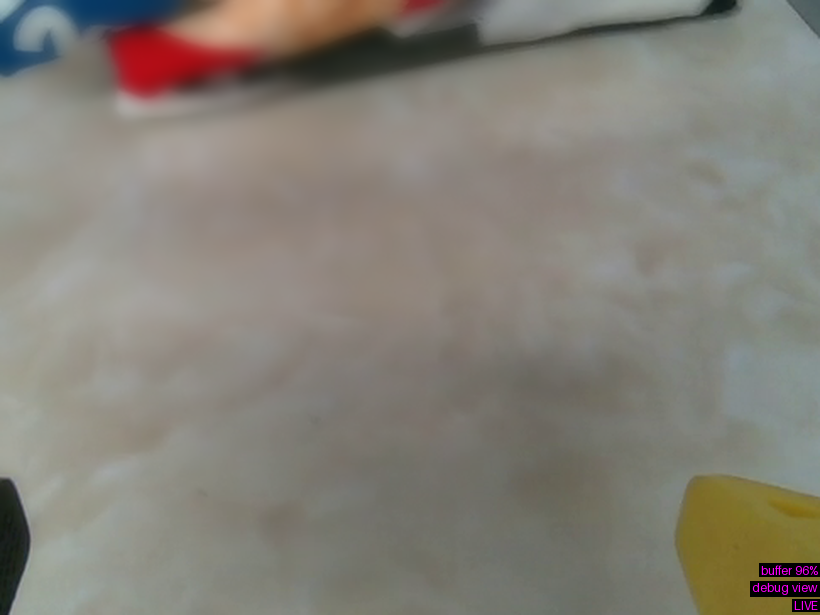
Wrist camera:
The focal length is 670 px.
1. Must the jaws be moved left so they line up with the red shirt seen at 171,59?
Yes
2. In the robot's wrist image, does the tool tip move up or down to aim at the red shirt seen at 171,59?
Up
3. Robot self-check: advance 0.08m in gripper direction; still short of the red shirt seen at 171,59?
Yes
